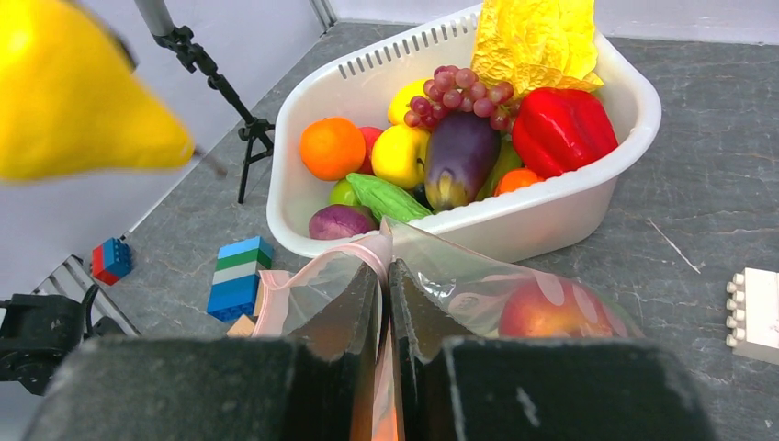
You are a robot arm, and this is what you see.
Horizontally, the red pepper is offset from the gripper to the right.
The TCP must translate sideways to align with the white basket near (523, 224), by 11 cm right.
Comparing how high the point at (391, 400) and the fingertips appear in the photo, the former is lower.
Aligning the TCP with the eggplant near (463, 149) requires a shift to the right.
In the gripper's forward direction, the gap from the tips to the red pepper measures 17 cm.
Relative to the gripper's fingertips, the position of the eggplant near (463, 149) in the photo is higher.
